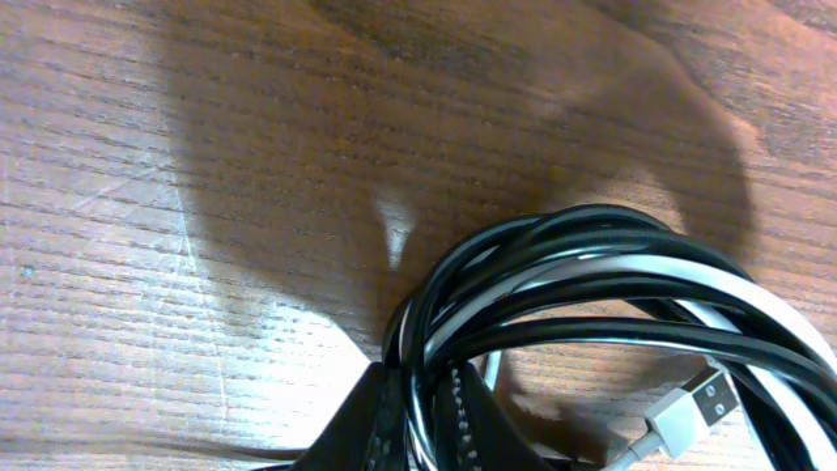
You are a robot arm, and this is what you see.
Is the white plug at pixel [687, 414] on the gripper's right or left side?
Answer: Right.
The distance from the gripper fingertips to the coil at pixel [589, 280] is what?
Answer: Around 4.4 centimetres.
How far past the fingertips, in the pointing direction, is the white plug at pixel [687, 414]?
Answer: Around 0.8 centimetres.
